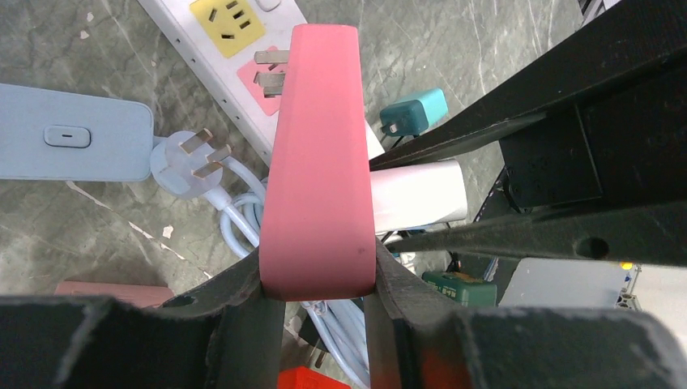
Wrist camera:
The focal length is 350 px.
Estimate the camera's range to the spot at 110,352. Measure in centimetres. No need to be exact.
The estimated depth of the spot at 110,352 from the camera is 4 cm.

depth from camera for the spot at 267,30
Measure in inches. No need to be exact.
From the lens, the spot at 267,30 is about 9 in away.

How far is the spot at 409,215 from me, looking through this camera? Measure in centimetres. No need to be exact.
In camera coordinates, the spot at 409,215 has a depth of 14 cm.

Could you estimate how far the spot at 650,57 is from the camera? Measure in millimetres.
From the viewpoint of this photo, the spot at 650,57 is 102 mm away.

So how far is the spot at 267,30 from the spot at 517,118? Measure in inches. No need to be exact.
Between the spot at 267,30 and the spot at 517,118, the distance is 6 in.

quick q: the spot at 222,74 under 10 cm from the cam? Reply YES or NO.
NO

